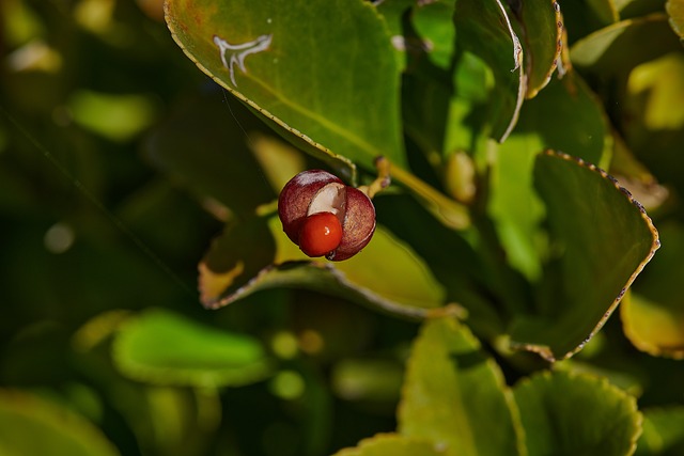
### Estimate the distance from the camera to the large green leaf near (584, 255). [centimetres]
about 14.8 cm

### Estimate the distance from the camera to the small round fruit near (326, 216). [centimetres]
about 12.2 cm

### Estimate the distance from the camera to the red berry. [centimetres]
about 12.1 cm

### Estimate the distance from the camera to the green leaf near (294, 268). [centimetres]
about 14.6 cm

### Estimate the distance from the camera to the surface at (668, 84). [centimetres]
about 15.6 cm

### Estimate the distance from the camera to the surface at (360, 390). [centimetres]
about 18.2 cm

